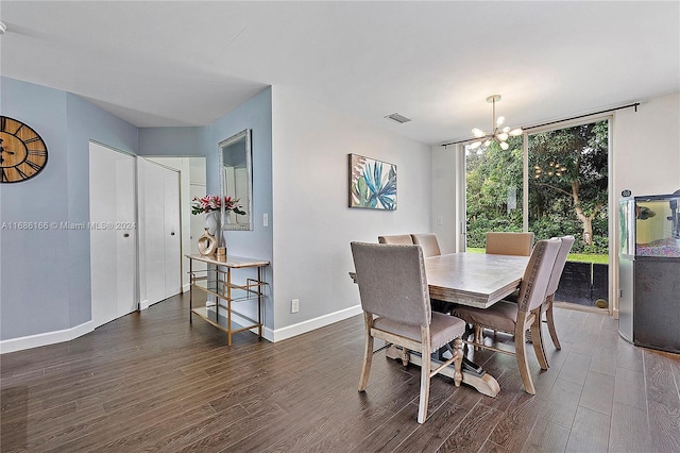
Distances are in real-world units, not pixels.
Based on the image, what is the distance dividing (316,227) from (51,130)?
103 inches

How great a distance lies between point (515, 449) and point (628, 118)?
3725 millimetres

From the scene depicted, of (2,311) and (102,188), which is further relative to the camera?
(102,188)

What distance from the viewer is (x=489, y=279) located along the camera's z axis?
194 cm

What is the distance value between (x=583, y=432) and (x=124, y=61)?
3816 mm

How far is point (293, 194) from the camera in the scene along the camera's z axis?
2.97 metres

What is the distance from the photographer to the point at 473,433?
5.09 feet

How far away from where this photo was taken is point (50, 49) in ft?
7.11

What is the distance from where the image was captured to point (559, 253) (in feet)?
7.18

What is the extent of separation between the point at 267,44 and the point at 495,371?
2859 millimetres

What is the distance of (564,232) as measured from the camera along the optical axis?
390 centimetres

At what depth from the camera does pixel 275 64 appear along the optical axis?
2.40m

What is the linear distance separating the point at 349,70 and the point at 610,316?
12.8ft

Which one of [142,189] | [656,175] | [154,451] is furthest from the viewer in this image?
[142,189]

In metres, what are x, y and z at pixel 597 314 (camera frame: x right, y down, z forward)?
(3.01, 1.02, 3.51)

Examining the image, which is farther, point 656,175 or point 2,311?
point 656,175

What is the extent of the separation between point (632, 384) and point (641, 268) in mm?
1181

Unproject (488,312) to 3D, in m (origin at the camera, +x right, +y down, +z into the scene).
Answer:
(1.02, 0.59, 2.06)

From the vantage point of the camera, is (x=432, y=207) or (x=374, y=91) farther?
(x=432, y=207)

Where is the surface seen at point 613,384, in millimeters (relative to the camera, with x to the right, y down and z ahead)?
(1809, 1043, 1987)

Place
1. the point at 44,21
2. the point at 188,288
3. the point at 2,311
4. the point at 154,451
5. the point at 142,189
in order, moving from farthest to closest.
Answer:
the point at 188,288, the point at 142,189, the point at 2,311, the point at 44,21, the point at 154,451

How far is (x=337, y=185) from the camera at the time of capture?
3.40m

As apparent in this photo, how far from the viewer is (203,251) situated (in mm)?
3363
